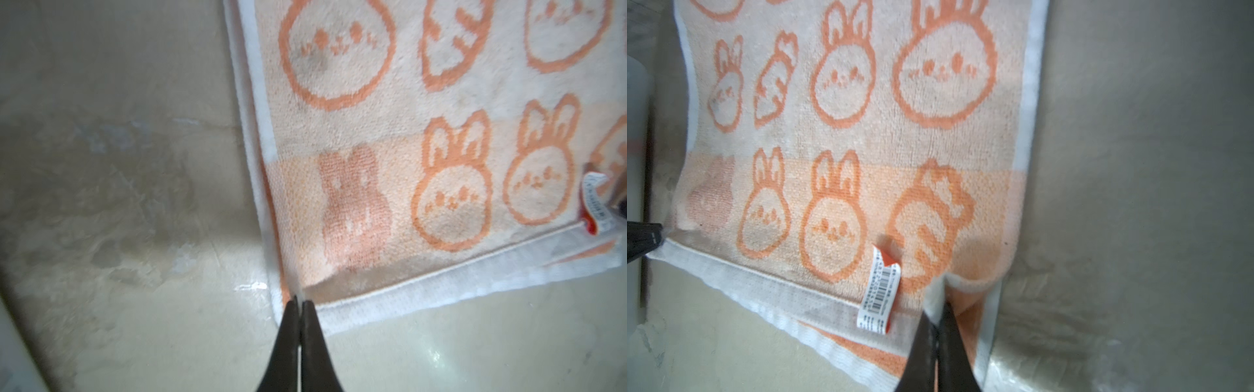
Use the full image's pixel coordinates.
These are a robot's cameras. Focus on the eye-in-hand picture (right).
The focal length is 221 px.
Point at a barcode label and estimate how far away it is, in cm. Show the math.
Location: (880, 291)
Edges: (866, 288), (895, 294)
Apparent size = √((895 − 866)² + (294 − 288)²) = 30 px
Physical size ≈ 1.5 cm
Distance from the camera = focal length × physical size ÷ apparent size = 221 × 1.5 ÷ 30 = 11.1 cm
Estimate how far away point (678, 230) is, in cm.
17.8
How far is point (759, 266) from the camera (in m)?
0.14
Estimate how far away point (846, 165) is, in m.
0.12
